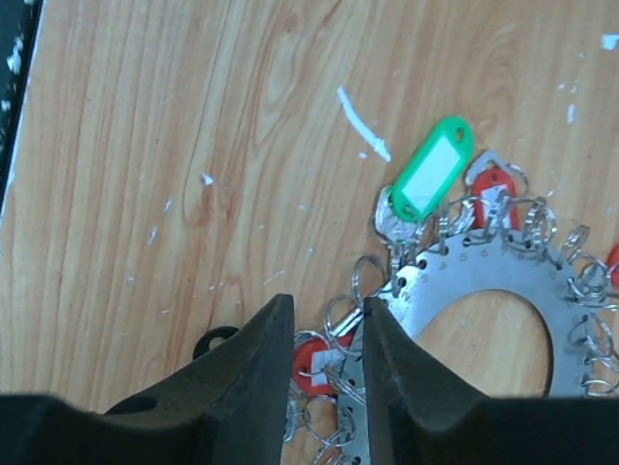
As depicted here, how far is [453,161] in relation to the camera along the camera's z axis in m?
0.211

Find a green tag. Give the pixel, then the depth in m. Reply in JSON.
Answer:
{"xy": [431, 168], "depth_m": 0.207}

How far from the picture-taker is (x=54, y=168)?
0.167m

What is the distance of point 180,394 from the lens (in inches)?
3.16

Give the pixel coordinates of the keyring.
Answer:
[481, 269]

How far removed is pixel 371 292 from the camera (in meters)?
0.208

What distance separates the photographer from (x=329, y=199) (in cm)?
19.8

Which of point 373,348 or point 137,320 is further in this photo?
point 137,320

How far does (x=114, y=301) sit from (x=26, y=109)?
0.065 metres

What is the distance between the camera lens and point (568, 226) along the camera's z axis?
24.0 centimetres

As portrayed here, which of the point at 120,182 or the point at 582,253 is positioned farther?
the point at 582,253

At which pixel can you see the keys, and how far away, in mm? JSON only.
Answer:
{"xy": [396, 230], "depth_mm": 207}

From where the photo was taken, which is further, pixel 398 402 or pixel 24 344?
pixel 24 344

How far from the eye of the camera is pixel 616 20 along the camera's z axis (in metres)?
0.237

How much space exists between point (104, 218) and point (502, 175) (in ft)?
0.523

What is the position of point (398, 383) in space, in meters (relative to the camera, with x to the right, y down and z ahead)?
(0.014, 0.024, 0.083)

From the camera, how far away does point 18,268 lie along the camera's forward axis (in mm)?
166

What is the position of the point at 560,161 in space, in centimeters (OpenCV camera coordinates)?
(11.7, -3.3, 23.5)

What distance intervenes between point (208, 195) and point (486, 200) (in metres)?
0.117

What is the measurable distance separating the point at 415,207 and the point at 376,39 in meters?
0.066
